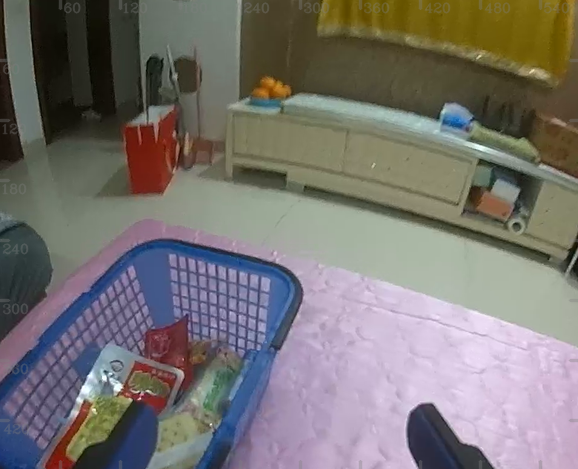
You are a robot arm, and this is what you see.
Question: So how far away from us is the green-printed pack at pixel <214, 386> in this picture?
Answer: 31.6 cm.

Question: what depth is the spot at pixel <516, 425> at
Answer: 32.9 cm.

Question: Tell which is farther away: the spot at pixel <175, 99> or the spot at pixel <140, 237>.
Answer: The spot at pixel <175, 99>.

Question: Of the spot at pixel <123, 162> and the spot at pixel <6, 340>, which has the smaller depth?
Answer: The spot at pixel <6, 340>.

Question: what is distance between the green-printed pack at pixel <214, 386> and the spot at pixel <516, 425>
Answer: 34.6 cm.

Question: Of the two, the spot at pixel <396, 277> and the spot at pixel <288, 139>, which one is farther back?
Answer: The spot at pixel <288, 139>.

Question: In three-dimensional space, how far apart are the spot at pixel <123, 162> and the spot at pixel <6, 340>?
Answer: 194.2 cm.

